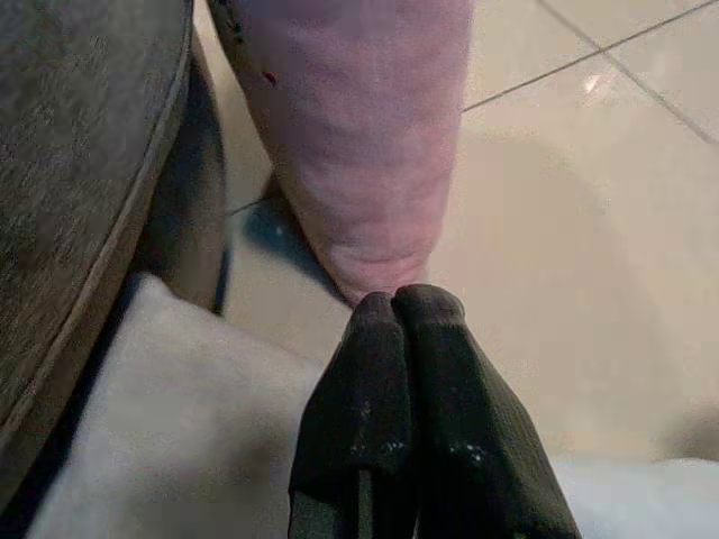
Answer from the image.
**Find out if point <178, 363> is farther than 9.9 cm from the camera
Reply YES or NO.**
YES.

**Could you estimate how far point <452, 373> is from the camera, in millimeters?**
~66 mm.

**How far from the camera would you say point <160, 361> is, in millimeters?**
~177 mm.

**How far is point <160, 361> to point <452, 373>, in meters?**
~0.145 m.

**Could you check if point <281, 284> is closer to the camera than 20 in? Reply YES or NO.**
YES.

